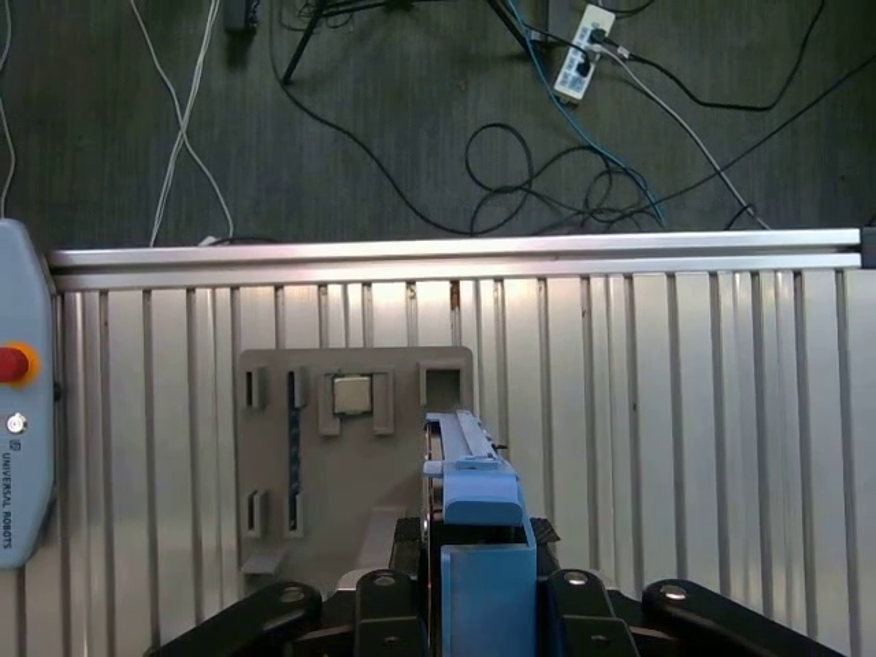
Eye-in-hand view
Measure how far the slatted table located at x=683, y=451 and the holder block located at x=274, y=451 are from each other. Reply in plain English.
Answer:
Taking depth into account, the slatted table located at x=683, y=451 and the holder block located at x=274, y=451 are 37.1 cm apart.
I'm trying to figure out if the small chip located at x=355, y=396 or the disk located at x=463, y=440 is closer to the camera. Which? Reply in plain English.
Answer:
Of the small chip located at x=355, y=396 and the disk located at x=463, y=440, the camera is closer to the disk.
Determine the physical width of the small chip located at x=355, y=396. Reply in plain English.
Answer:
The estimated width of the small chip located at x=355, y=396 is 3.3 cm.
